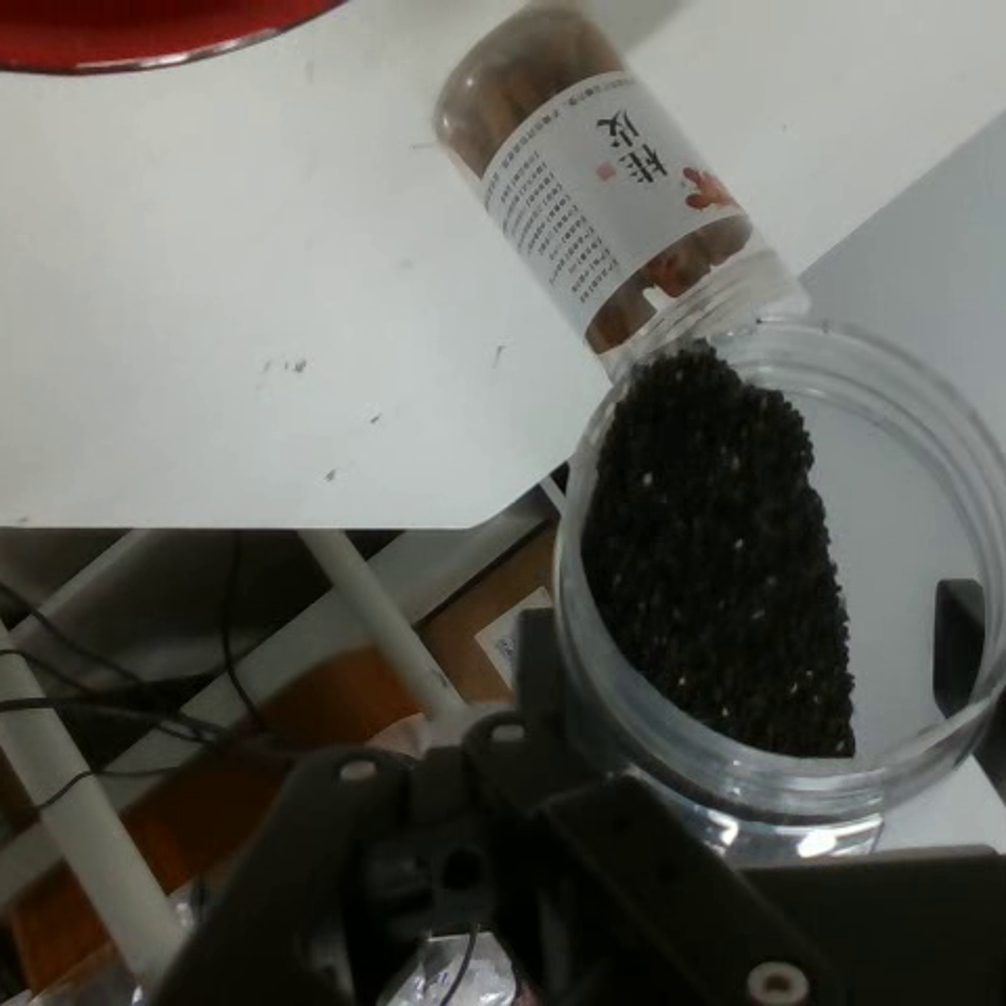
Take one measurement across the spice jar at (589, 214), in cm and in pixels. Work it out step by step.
True size: about 5.9 cm
Endpoints: (527, 262), (686, 142)
Size in pixels = sqrt((686 - 527)^2 + (262 - 142)^2) = 199 px
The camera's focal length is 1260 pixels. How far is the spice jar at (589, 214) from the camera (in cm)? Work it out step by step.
Depth = focal length * true size / size in pixels = 1260 * 5.9 / 199 = 37.4 cm
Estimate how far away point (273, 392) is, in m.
0.502
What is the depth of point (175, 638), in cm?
167.6
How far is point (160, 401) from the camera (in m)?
0.452
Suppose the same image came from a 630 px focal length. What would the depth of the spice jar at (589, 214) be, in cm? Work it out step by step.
Depth = focal length * true size / size in pixels = 630 * 5.9 / 199 = 18.7 cm
